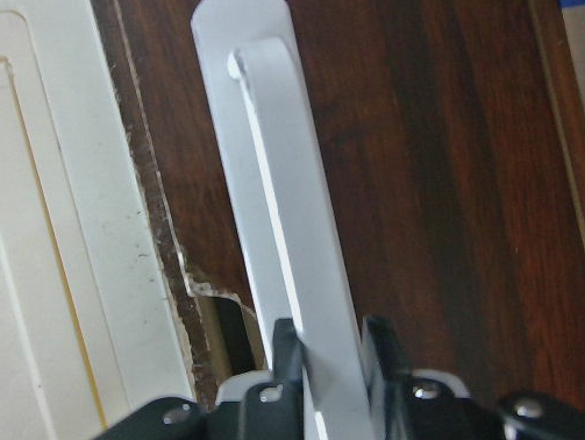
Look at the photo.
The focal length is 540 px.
Operator: How far back from the lens is the handle @ (287, 220)? Use cm.
Robot: 13.8
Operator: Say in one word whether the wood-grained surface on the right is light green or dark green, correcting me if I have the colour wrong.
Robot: Brown
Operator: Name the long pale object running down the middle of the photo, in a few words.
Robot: A metal handle
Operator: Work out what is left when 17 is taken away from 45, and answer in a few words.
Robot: Twenty-eight
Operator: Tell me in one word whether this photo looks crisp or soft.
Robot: Soft
Operator: I'm checking: the surface at (268, 410) further than 20cm from the camera?
Robot: no
